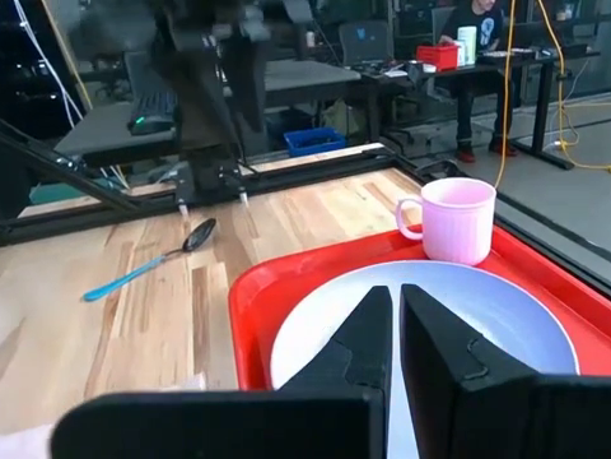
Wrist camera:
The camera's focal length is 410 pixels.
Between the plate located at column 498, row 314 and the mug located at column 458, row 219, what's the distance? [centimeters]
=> 12.3cm.
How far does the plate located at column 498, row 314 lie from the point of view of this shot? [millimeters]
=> 388mm.
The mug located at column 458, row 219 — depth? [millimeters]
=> 466mm.
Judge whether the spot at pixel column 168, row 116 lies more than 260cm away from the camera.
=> Nope.
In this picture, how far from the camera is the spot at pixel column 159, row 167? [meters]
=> 1.134m.
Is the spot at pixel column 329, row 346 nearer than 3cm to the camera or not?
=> Nope.
